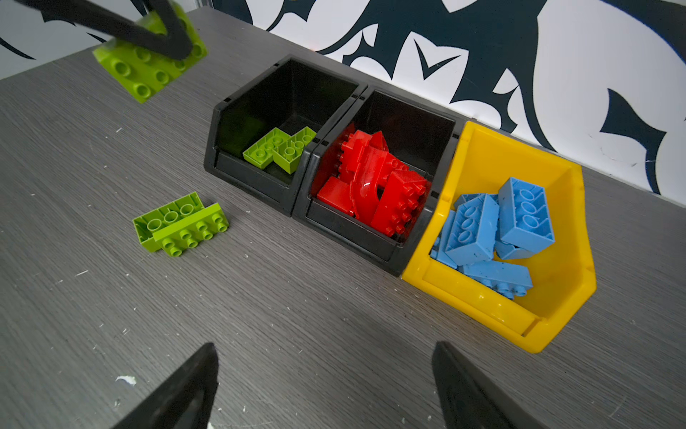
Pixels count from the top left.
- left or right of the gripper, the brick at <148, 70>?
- Left, that's it.
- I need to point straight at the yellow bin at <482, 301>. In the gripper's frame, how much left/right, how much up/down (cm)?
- It's 12.3 cm right and 5.9 cm down.
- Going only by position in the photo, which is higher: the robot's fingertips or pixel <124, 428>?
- The robot's fingertips are higher in the photo.
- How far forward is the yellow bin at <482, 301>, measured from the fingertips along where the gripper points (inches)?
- 3.4 in forward.
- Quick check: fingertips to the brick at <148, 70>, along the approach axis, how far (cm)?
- Around 11.3 cm forward.
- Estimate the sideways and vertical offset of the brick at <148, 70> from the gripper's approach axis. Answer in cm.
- You'd move 11.9 cm left and 9.7 cm up.
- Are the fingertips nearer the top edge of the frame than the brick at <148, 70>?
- No.
